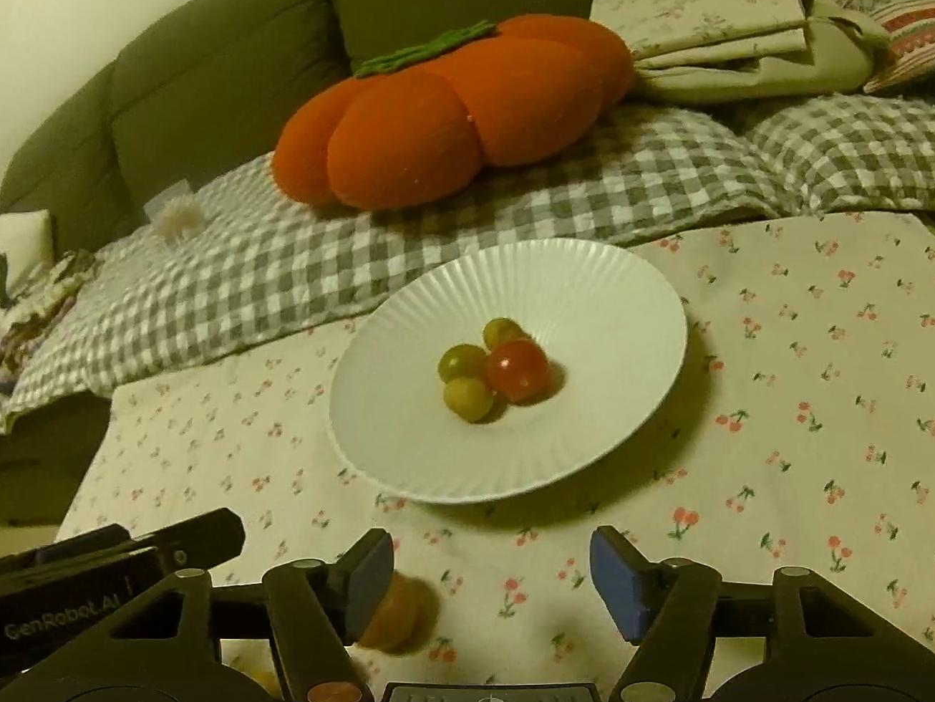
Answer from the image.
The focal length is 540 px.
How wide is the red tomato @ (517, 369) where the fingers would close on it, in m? 0.036 metres
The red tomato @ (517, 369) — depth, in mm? 299 millimetres
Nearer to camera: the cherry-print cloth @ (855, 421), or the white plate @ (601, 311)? the cherry-print cloth
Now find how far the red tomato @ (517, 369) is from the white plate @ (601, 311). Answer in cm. 6.9 centimetres
